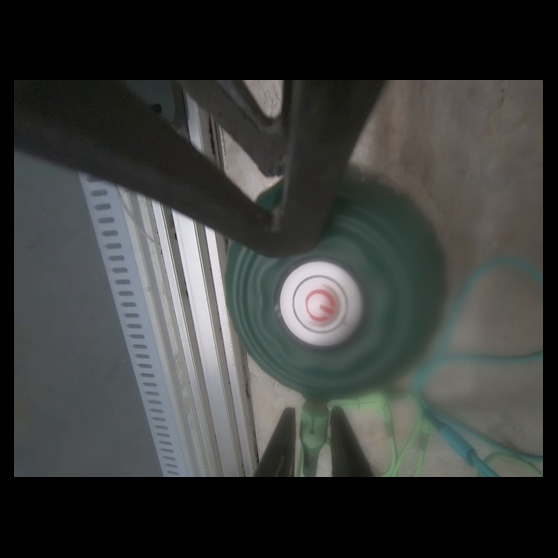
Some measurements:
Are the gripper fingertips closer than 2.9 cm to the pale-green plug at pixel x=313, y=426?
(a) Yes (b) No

a

